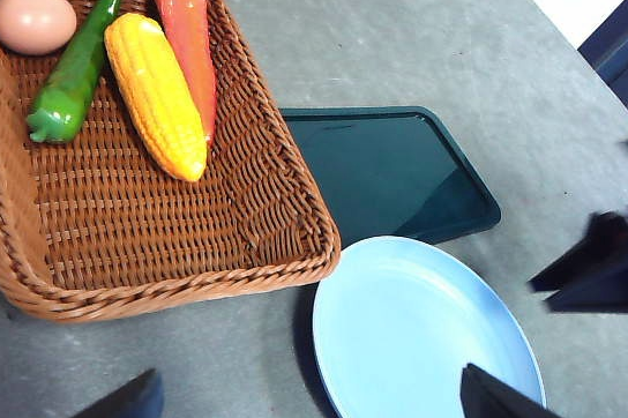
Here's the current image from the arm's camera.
Of the black tray at column 393, row 173 and the corn, the object farther from the gripper's fingertips is the black tray.
If the robot picked up the black tray at column 393, row 173, it would carry it to the green vegetable by moving it to the left in the frame.
Given the pinkish-tan egg and the light-blue plate at column 403, row 316, the object more distant from the gripper's fingertips is the pinkish-tan egg.
the on-screen vertical direction for getting the light-blue plate at column 403, row 316 to the green vegetable is up
the black tray at column 393, row 173 is the destination; in depth from the camera, the green vegetable goes farther
